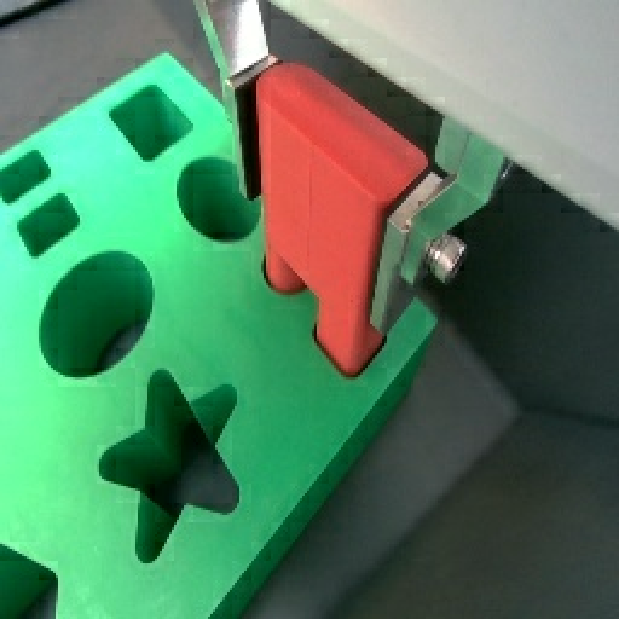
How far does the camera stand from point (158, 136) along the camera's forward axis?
0.24 m

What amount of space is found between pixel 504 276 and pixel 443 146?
11.5 cm

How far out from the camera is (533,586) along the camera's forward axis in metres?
0.13

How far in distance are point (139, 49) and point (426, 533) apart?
1.233ft

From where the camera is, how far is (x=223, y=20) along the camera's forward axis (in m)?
0.13

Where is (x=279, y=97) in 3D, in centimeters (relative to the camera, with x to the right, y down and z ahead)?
(-0.8, -5.4, 12.9)

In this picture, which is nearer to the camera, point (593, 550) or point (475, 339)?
point (593, 550)

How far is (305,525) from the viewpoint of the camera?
0.18m

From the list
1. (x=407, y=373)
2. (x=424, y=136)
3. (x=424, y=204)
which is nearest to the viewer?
(x=424, y=204)

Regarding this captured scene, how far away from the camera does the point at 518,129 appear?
0.07 m

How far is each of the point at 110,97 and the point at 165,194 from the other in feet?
0.21

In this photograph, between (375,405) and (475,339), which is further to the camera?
(475,339)

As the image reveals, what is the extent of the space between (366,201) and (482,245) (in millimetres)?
111

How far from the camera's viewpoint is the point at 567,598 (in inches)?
4.74

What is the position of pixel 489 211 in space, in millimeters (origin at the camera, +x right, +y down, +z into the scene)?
(93, -36, 186)

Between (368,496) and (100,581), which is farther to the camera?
(368,496)

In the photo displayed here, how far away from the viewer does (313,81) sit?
132 millimetres

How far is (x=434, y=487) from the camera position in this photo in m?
0.18

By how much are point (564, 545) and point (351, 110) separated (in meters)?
0.14

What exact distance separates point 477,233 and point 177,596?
0.590 feet

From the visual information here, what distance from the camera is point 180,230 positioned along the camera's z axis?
190 millimetres

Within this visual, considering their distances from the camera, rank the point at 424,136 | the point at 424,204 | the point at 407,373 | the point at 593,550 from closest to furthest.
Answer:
1. the point at 424,204
2. the point at 593,550
3. the point at 407,373
4. the point at 424,136

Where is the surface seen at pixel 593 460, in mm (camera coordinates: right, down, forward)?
(119, 46, 152)
